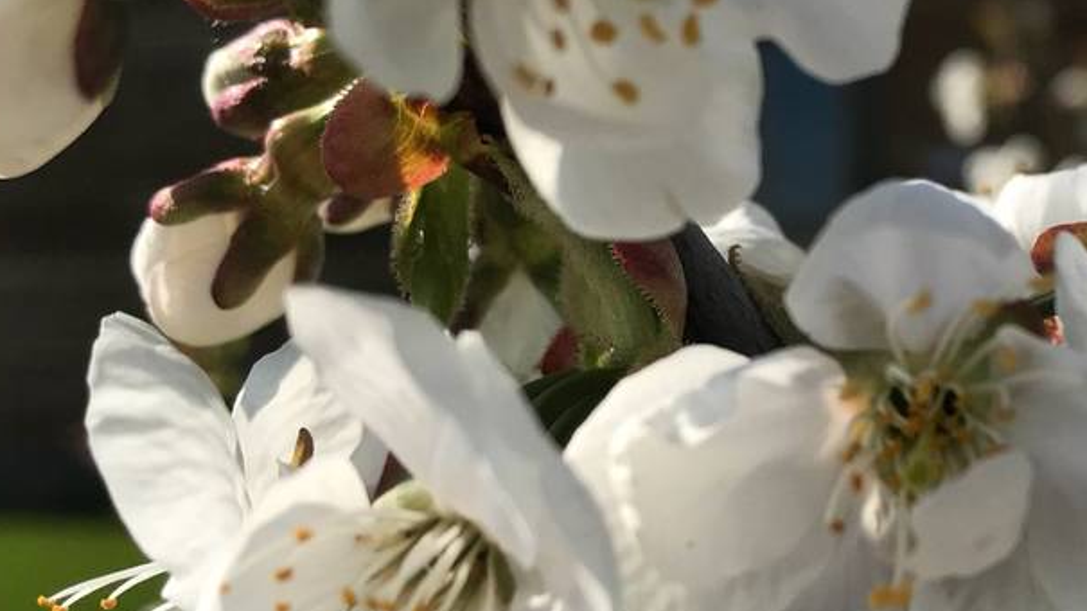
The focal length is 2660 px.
Q1. Estimate how far from the lens the reddish bud scale @ (x=388, y=142) is.
Options: 7.6 cm | 13.4 cm
A1. 13.4 cm

Q2. Quick one: depth of the unopened bud @ (x=225, y=252)?
Options: 14.8 cm | 8.4 cm
A2. 14.8 cm

Q3. Depth reading at the spot at pixel (x=173, y=523)?
Options: 25.3 cm | 13.7 cm
A3. 13.7 cm

